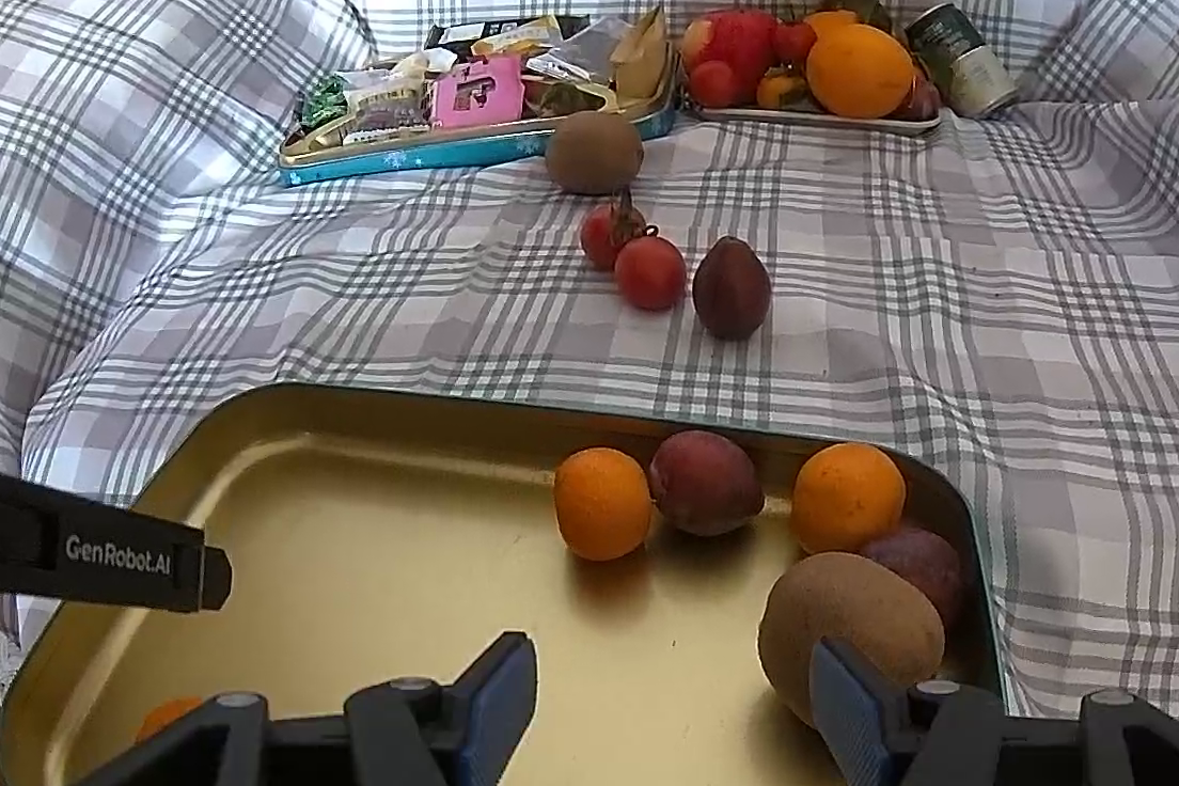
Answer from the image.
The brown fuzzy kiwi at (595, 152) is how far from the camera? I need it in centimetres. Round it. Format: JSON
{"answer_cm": 45}
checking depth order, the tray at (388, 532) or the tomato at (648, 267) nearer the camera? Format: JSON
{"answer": "tray"}
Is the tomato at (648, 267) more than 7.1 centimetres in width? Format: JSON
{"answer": false}
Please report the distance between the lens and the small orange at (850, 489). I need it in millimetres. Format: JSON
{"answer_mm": 266}
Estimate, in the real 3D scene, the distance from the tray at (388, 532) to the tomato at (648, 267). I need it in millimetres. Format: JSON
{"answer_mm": 170}
